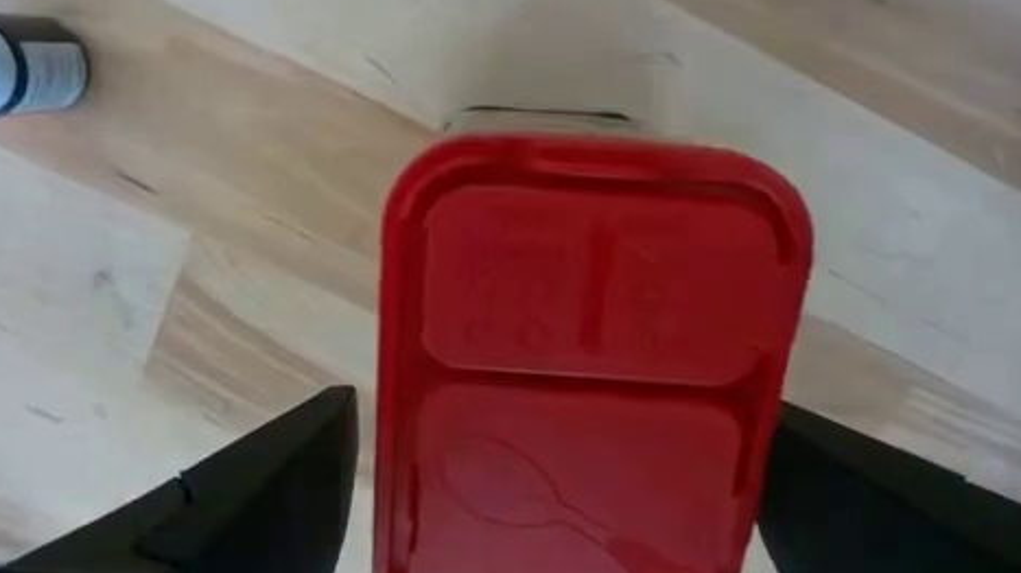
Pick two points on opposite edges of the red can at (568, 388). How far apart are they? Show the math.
Physical size: about 4.6 cm
Edge pixels: (379, 375), (778, 403)
Apparent size = sqrt((778 - 379)^2 + (403 - 375)^2) = 400 px
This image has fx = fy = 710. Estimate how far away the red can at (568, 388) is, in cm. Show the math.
Depth = focal length * physical size / apparent size = 710 * 4.6 / 400 = 8.2 cm
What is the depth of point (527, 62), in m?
0.15
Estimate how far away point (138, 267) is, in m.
0.16
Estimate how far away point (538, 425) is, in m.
0.08
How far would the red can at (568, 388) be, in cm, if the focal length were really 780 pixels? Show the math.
Depth = focal length * physical size / apparent size = 780 * 4.6 / 400 = 9.0 cm
